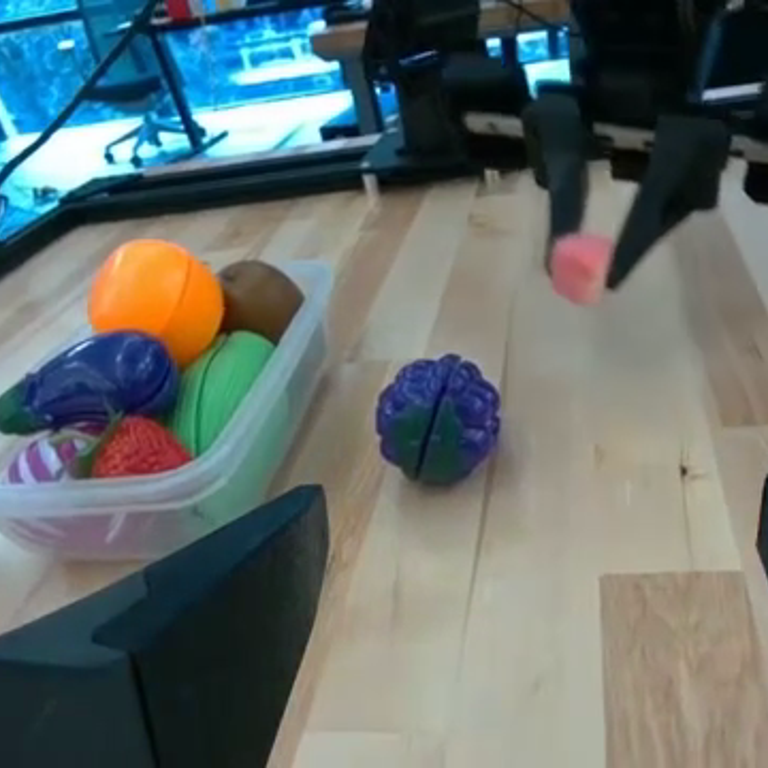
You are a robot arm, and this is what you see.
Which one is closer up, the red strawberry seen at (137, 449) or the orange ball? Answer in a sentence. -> The red strawberry is the nearer one.
